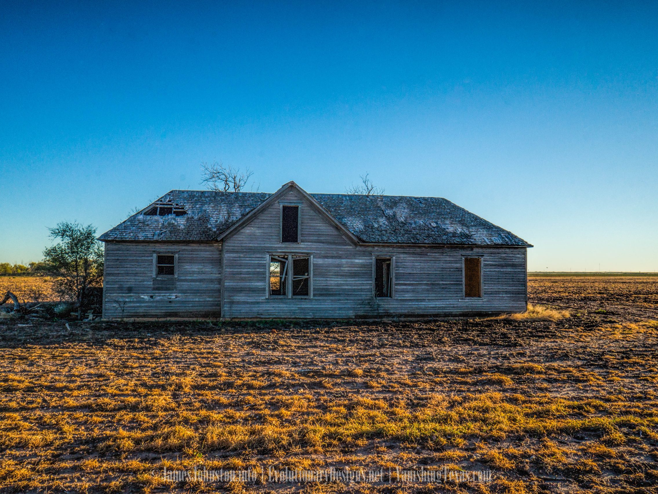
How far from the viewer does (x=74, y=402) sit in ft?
19.6

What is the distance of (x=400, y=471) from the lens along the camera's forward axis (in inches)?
165

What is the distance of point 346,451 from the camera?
181 inches

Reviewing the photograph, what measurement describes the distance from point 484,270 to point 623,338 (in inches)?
238

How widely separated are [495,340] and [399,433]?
8531mm

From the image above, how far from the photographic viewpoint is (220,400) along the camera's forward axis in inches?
244

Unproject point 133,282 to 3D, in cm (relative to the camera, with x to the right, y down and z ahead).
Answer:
(-861, 157, 1522)

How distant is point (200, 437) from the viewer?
482 cm

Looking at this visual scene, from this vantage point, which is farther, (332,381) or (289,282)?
(289,282)

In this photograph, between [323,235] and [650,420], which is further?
[323,235]

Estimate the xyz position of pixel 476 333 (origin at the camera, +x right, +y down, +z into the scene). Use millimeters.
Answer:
(5529, 3258, 13328)

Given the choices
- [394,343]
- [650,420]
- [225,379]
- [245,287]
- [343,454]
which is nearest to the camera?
[343,454]

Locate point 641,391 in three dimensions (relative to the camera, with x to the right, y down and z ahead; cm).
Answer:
(619, 287, 714)

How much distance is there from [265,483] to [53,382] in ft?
19.0

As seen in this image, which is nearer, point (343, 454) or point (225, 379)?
point (343, 454)

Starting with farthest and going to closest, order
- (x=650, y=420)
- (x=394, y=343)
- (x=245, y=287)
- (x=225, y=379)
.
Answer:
1. (x=245, y=287)
2. (x=394, y=343)
3. (x=225, y=379)
4. (x=650, y=420)

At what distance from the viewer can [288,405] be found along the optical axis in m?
6.03

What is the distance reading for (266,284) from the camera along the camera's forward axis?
610 inches

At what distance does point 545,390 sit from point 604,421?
59.0 inches

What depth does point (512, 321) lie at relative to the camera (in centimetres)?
1641

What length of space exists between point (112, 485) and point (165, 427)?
1.32 meters

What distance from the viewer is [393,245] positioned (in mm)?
16711

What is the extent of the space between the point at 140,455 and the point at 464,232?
55.2 ft
